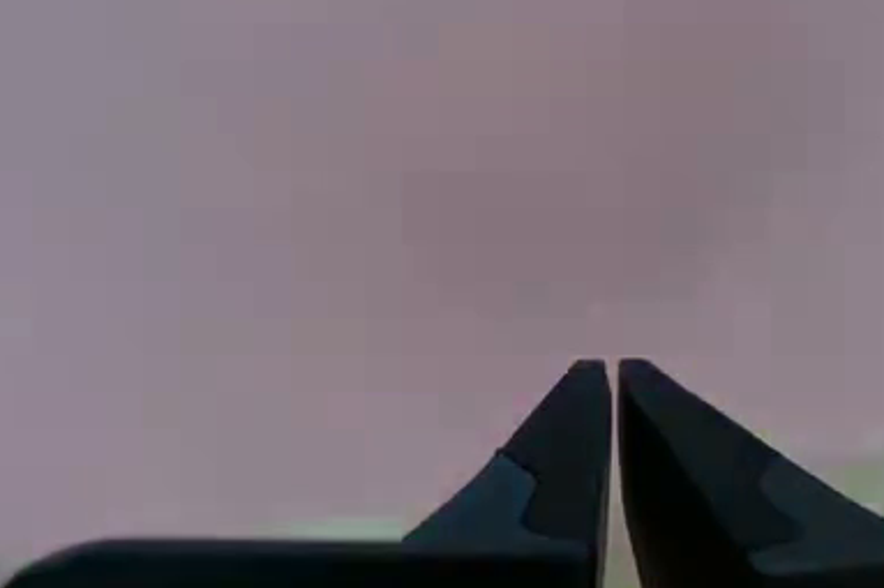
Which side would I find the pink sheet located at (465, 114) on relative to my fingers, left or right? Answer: Left
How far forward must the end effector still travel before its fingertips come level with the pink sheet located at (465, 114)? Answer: 2.1 cm
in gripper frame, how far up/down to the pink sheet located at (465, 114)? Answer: Up 3.7 cm
